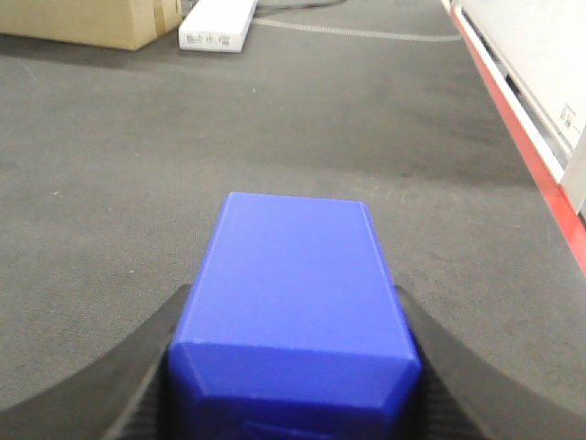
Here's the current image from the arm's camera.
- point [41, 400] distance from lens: 77 millimeters
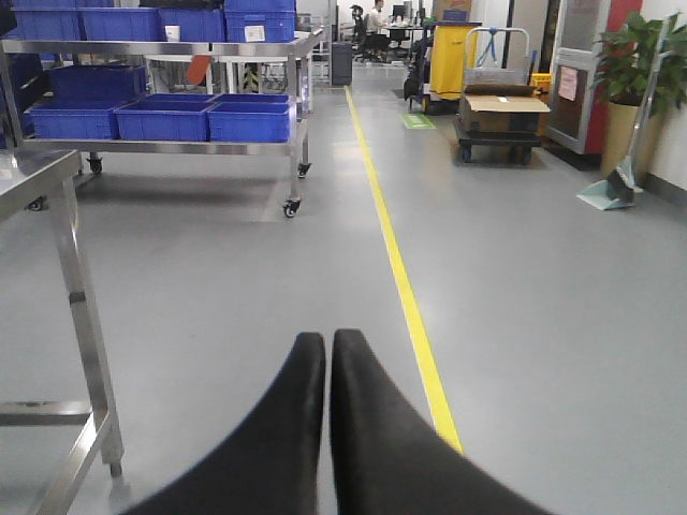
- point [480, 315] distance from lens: 1949 millimeters
